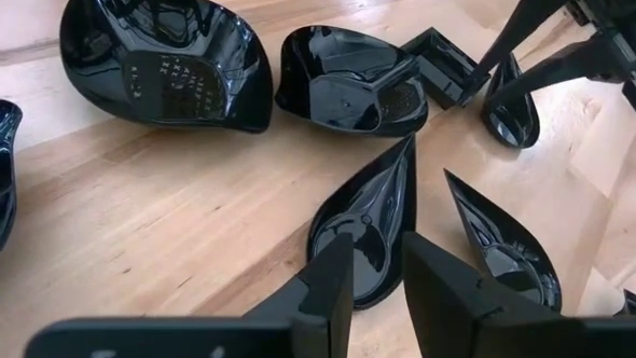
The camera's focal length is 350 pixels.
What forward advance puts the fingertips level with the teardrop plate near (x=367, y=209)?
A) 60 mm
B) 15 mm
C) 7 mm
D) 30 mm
A
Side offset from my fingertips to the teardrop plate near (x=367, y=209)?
Left: 1 mm
